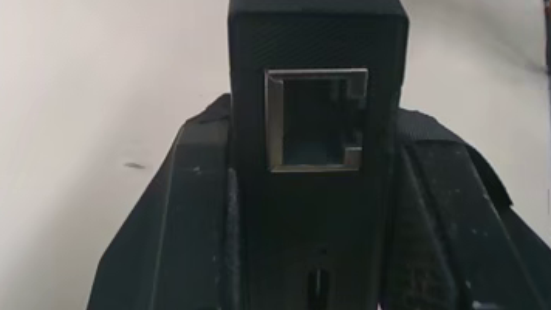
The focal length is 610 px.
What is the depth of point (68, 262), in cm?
17.6
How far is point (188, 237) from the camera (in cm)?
6.4
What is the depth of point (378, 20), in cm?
6.9
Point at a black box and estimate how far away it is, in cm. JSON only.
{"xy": [314, 113], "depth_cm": 7.2}
